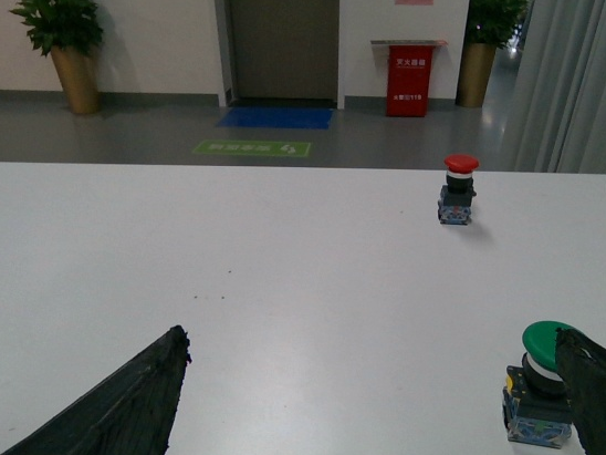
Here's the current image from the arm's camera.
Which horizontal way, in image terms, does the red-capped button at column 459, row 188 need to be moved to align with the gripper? left
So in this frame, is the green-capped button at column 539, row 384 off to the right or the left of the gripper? right
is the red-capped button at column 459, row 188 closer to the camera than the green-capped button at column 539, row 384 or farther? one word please farther
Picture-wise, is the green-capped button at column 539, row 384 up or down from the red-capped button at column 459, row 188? down
